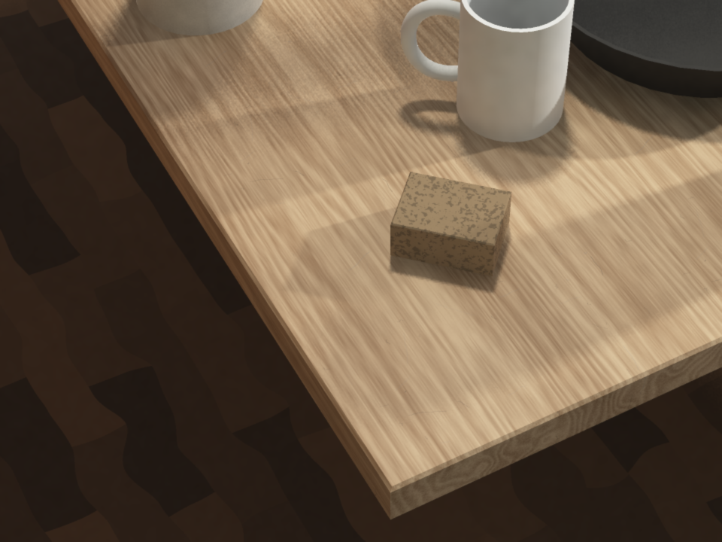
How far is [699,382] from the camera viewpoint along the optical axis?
6.221 feet

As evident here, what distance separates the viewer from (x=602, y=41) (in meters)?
1.08

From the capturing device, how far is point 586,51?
1122 mm

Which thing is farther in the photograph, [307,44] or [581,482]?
[581,482]

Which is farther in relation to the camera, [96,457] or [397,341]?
[96,457]

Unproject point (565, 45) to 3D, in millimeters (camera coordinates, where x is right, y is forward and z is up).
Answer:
(123, 1045, 136)

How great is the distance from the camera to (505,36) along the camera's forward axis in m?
1.02

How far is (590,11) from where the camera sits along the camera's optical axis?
45.60 inches

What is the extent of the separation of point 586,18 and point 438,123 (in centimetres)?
13.8

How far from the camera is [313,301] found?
1.00 meters

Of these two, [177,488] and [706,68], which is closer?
[706,68]

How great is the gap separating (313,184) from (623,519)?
83.8cm

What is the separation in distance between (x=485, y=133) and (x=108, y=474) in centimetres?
87.0

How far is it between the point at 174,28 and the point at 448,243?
273 millimetres

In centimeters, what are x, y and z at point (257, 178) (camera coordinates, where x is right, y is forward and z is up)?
(-6.4, 106.6, 5.7)

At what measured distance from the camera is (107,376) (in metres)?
1.91

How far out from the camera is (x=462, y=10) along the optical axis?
103.9 cm
